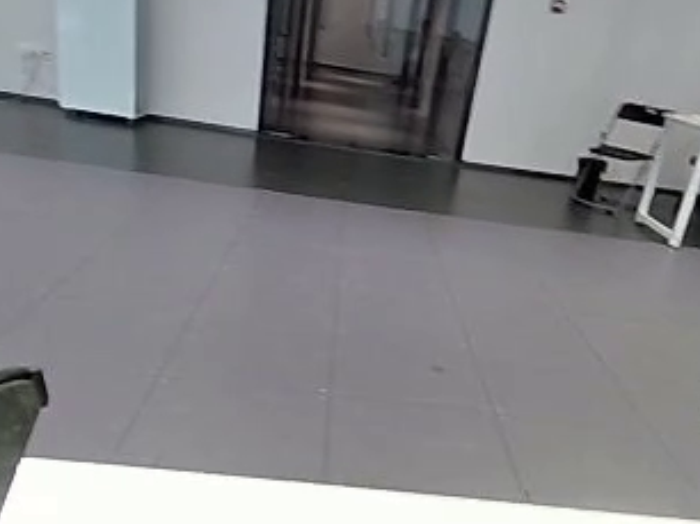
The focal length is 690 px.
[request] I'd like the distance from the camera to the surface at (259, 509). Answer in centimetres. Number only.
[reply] 37.5
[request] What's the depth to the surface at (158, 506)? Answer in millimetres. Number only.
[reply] 368
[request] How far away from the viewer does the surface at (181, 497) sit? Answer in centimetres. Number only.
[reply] 37.7
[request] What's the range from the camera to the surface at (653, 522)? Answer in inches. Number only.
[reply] 15.8
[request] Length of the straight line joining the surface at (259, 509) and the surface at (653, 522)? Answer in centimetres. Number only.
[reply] 23.8
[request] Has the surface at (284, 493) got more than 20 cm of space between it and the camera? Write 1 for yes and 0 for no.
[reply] 1
